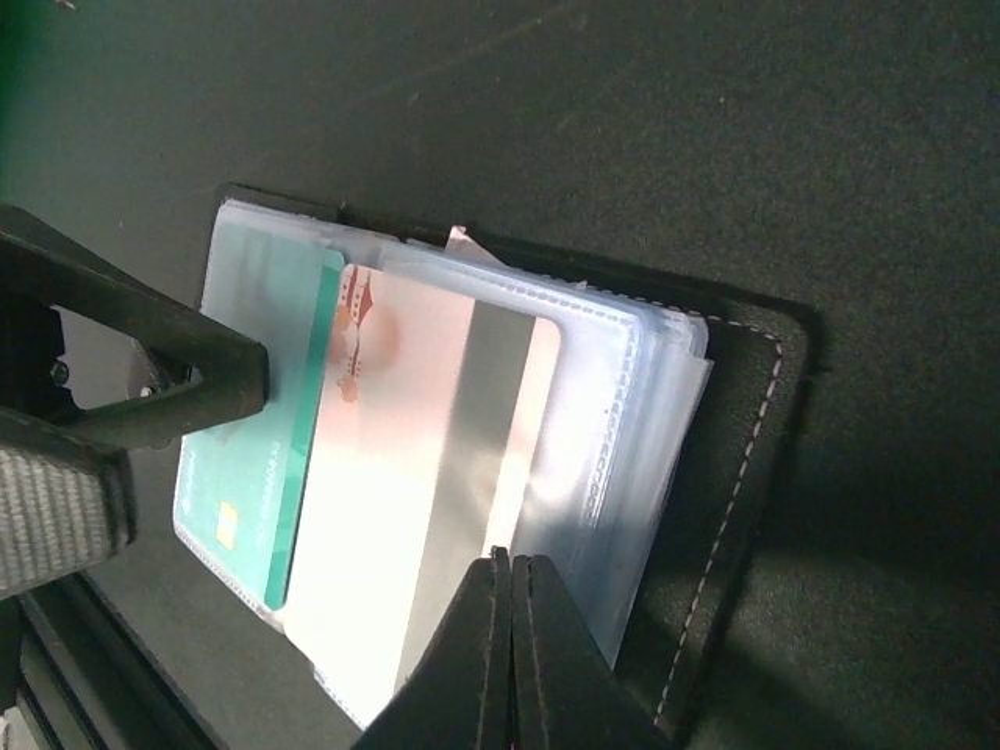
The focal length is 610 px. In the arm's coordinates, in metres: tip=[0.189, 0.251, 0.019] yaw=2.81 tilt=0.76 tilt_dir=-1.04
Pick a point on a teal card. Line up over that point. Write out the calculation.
Teal card: pixel (272, 285)
Where the gripper would land: (522, 584)
Error right in the image ≈ -0.073 m
Error up in the image ≈ 0.056 m
Image right, in the arm's axes = (cos(yaw), sin(yaw)) = (cos(2.81), sin(2.81)) = (-0.946, 0.326)
Image up, in the arm's axes = (-sin(yaw), cos(yaw)) = (-0.326, -0.946)
Move = error right · image right + error up · image up = -0.073 · (-0.946, 0.326) + 0.056 · (-0.326, -0.946) = (0.051, -0.077) m
Goal = tip + move = (0.189, 0.251) + (0.051, -0.077) = (0.240, 0.174) m
Distance to move = √(0.051² + (-0.077)²) = 0.092 m
Already lined up (within 0.02 m)? 0.092 ≥ 0.02, so no
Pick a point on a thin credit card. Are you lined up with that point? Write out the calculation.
Thin credit card: pixel (439, 375)
Where the gripper would land: (522, 584)
Error right in the image ≈ -0.017 m
Error up in the image ≈ 0.034 m
Image right, in the arm's axes = (cos(yaw), sin(yaw)) = (cos(2.81), sin(2.81)) = (-0.946, 0.326)
Image up, in the arm's axes = (-sin(yaw), cos(yaw)) = (-0.326, -0.946)
Move = error right · image right + error up · image up = -0.017 · (-0.946, 0.326) + 0.034 · (-0.326, -0.946) = (0.005, -0.038) m
Goal = tip + move = (0.189, 0.251) + (0.005, -0.038) = (0.194, 0.213) m
Distance to move = √(0.005² + (-0.038)²) = 0.038 m
Lined up (within 0.02 m)? 0.038 ≥ 0.02, so no
